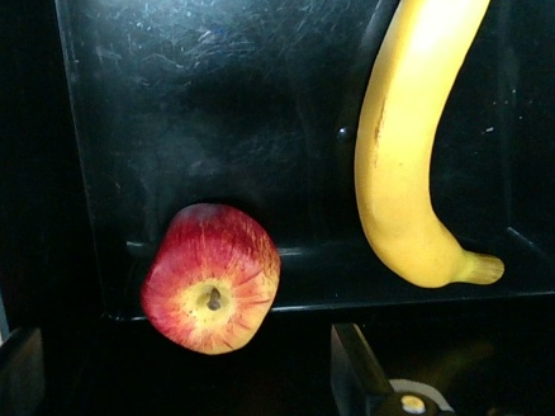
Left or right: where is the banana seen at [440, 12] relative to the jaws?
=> Pretty sure it's right.
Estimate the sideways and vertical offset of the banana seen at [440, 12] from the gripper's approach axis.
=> It's 11.1 cm to the right and 12.1 cm up.
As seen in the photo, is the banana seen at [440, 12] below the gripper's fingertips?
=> No.
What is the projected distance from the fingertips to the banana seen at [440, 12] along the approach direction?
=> Estimated 7.1 cm.
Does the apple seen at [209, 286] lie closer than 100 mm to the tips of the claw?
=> yes
